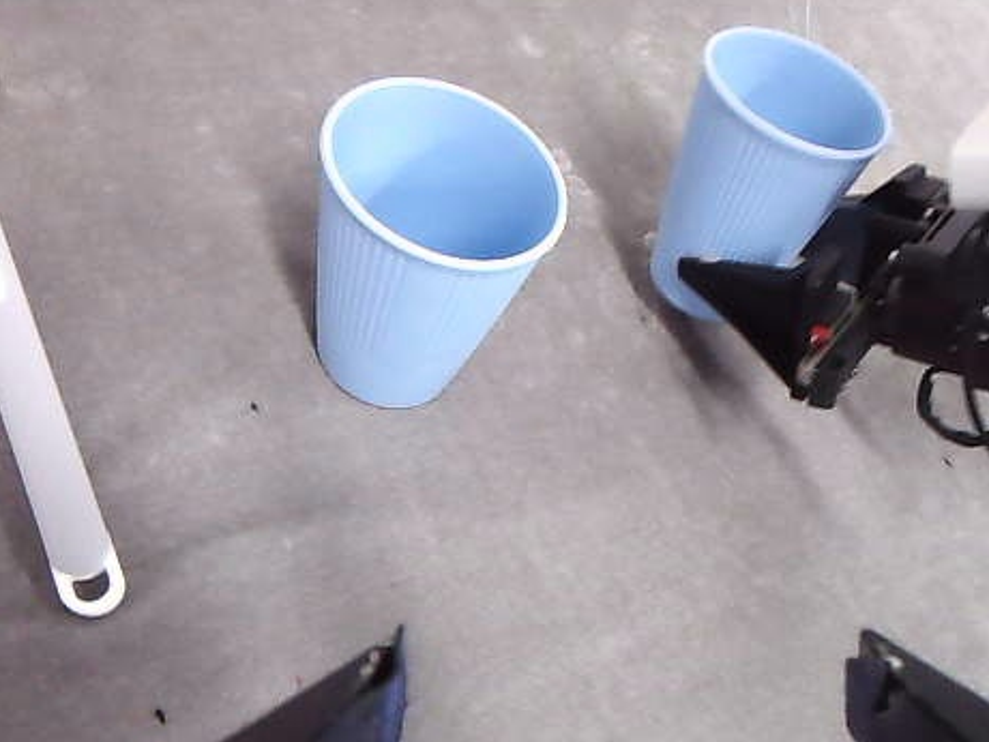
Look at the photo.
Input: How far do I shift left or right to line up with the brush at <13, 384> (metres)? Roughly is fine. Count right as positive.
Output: -0.20
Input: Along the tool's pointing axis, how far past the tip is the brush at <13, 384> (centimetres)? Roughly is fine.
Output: 20
